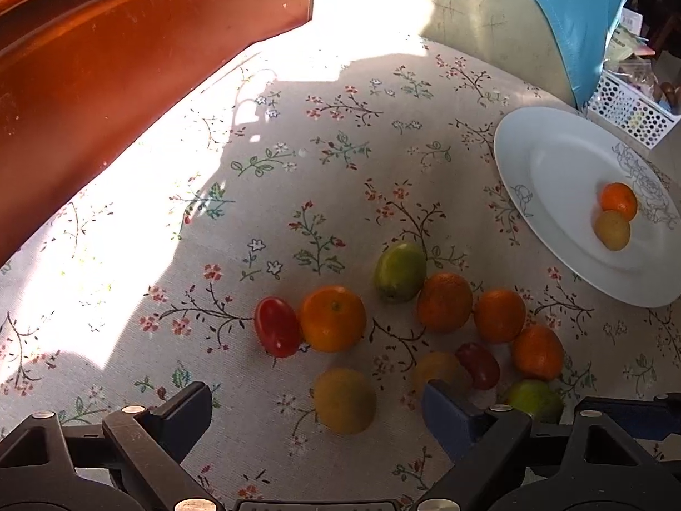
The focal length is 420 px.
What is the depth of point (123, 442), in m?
0.081
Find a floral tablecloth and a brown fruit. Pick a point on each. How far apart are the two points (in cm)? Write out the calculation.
Floral tablecloth: pixel (317, 138), depth ≈ 29.0 cm
Brown fruit: pixel (346, 400), depth ≈ 17.4 cm
Difference across the image ≈ 15.8 cm
Depth difference = 29.0 − 17.4 = 11.6 cm
Straight-line distance = √(difference across the image² + depth difference²) = √(15.8² + 11.6²) = 19.6 cm
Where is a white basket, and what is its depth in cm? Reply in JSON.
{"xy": [635, 109], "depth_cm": 88.8}
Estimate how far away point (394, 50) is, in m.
0.362
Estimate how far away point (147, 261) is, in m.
0.225
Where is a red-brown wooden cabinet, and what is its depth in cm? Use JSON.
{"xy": [94, 49], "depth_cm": 20.7}
